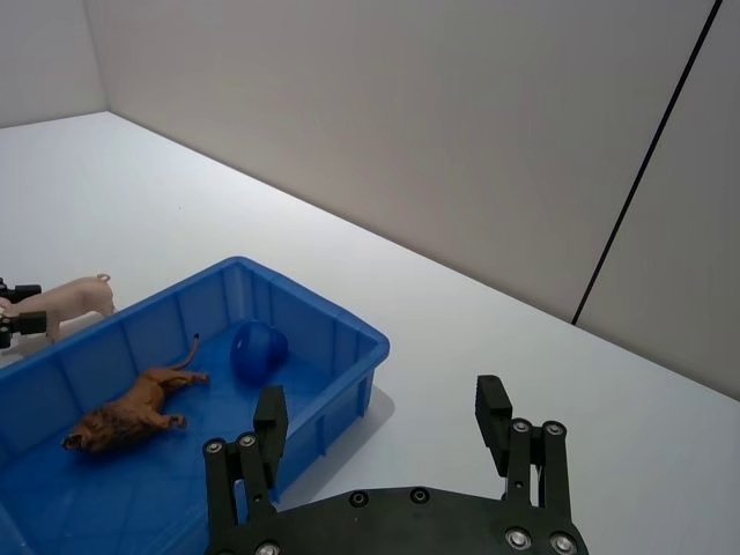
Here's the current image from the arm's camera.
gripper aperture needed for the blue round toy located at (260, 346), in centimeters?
4.5 cm
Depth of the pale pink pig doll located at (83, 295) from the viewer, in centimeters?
39.4 cm
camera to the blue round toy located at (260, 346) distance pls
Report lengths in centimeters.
37.8 cm
